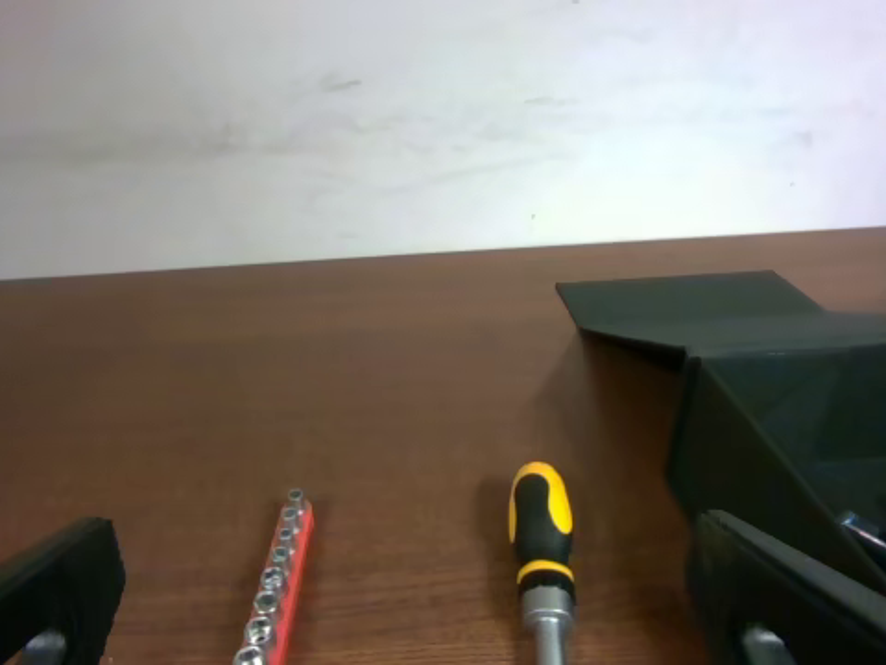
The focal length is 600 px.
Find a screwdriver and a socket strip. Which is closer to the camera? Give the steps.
Screwdriver: pixel (539, 501), depth ≈ 28.9 cm
Socket strip: pixel (277, 599), depth ≈ 25.8 cm
Comparison: 25.8 < 28.9
Closer to the camera: socket strip
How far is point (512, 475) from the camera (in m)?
0.34
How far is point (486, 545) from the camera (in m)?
0.30
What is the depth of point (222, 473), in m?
0.35
